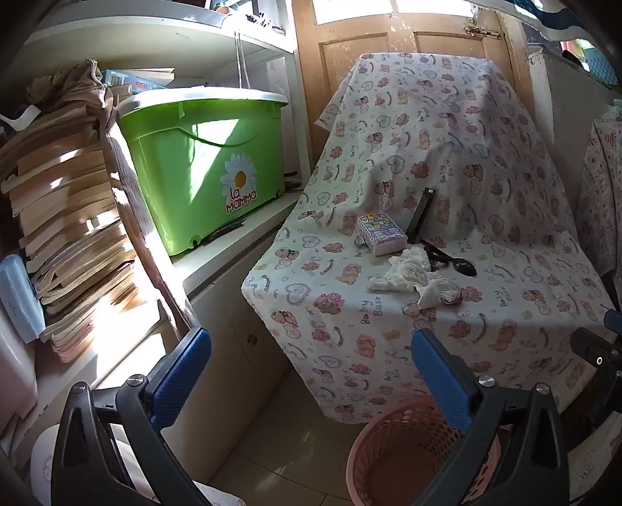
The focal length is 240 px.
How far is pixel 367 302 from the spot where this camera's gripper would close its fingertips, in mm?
139

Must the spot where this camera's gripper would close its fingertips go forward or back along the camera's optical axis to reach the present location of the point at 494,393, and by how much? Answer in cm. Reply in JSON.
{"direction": "back", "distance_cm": 7.9}

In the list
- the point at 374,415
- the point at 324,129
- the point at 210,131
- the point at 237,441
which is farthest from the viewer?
the point at 324,129

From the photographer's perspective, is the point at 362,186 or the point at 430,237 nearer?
the point at 430,237

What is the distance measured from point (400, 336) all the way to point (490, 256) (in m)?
0.205

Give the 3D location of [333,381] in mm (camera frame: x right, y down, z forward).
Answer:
(40, 203, 361)

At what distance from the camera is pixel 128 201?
0.754ft

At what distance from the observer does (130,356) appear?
0.236 metres

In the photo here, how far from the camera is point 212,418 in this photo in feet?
1.222

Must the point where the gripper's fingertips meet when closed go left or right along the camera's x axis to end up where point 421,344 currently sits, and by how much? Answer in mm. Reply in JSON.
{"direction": "right", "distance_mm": 50}

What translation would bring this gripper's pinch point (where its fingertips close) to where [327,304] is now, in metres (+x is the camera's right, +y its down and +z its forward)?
(0.020, 0.016, 0.133)

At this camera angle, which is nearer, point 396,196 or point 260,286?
point 260,286

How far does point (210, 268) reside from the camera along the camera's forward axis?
356 mm

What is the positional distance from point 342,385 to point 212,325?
24.1 cm

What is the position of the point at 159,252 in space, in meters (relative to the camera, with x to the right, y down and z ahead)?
(-0.197, -0.010, 0.270)

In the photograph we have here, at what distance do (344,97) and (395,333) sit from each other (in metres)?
0.535

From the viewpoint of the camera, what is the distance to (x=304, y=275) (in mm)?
317

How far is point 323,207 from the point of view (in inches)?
18.02

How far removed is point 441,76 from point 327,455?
926 millimetres

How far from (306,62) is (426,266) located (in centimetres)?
77.9

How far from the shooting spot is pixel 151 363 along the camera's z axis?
25.7cm

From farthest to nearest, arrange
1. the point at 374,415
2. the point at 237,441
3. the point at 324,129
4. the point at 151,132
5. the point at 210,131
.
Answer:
the point at 324,129, the point at 237,441, the point at 374,415, the point at 210,131, the point at 151,132

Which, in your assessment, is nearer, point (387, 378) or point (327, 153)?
point (387, 378)

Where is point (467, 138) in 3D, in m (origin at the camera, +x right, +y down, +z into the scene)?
(0.281, -0.215, 0.317)

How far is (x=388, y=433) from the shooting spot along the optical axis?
0.345m

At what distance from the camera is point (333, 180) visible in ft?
1.567

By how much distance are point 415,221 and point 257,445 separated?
60.9 centimetres
